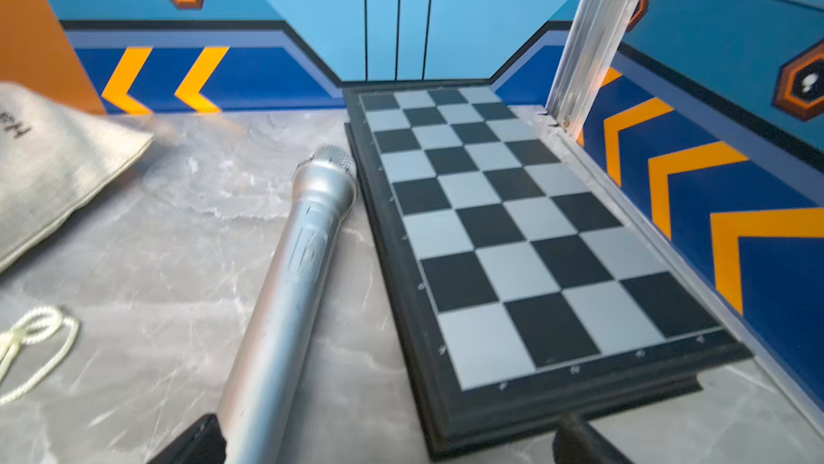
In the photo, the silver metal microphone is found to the left of the gripper.
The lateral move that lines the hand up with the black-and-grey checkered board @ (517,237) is 79 mm right.
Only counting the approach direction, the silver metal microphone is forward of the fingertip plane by 93 mm.
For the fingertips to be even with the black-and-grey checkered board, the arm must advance 127 mm.
